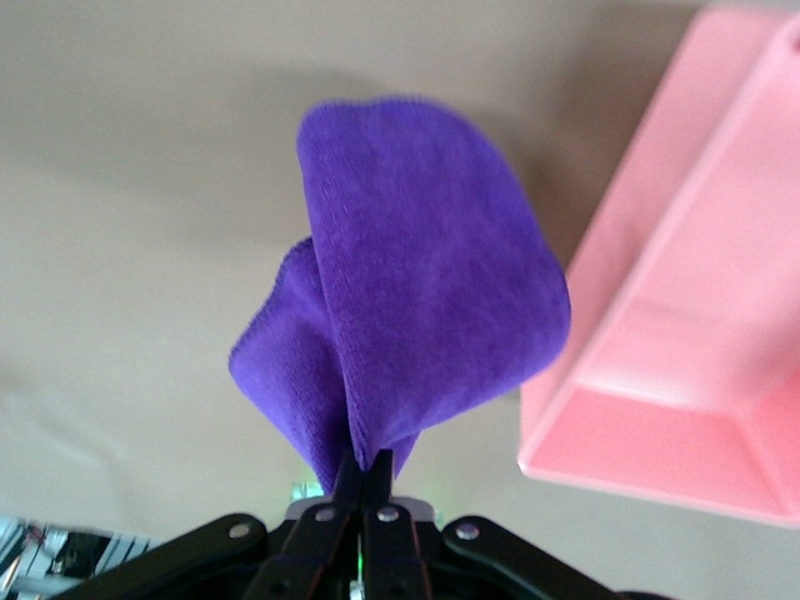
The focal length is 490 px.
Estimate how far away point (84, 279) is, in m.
0.421
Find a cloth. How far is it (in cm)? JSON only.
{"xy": [420, 303], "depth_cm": 17.7}
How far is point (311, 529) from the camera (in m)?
0.111
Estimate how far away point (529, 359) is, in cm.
20.0
